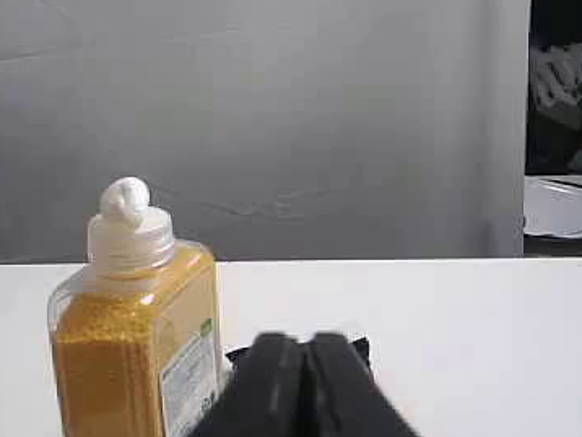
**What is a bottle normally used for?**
A bottle is normally used to store and pour out its contents.

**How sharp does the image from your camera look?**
The image is somewhat soft and grainy, and the gripper fingers in the foreground are blurry.

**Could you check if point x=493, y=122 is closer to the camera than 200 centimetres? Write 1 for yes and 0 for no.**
1

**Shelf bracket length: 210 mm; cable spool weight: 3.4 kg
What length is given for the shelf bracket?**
210 mm

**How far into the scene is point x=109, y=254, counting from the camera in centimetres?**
Approximately 37.9 centimetres

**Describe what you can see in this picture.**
A clear bottle of yellow grains with a white top stands on a white table, with dark gripper fingers at the bottom edge and a grey panel behind.

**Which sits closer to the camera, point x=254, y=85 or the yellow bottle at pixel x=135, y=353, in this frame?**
The yellow bottle at pixel x=135, y=353

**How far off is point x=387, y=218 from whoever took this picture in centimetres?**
Approximately 102.9 centimetres

